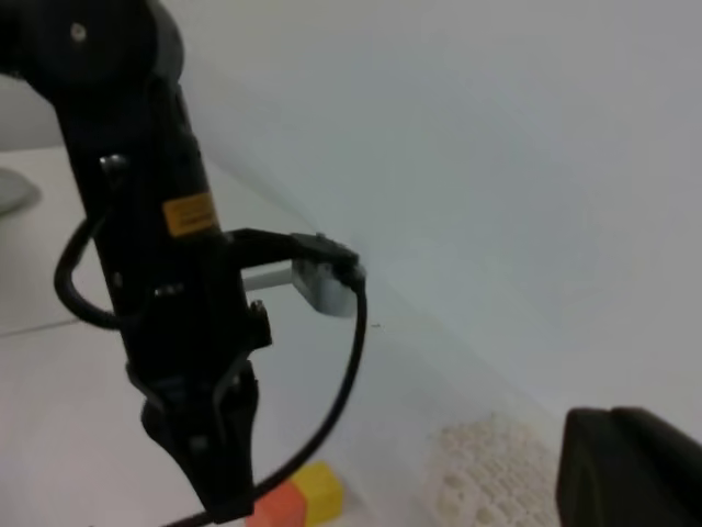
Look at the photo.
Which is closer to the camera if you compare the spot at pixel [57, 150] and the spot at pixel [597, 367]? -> spot at pixel [597, 367]
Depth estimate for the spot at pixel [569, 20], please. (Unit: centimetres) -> 54.9
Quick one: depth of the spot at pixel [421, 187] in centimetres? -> 77.5
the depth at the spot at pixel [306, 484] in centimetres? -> 52.8
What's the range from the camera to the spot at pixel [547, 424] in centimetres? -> 65.3
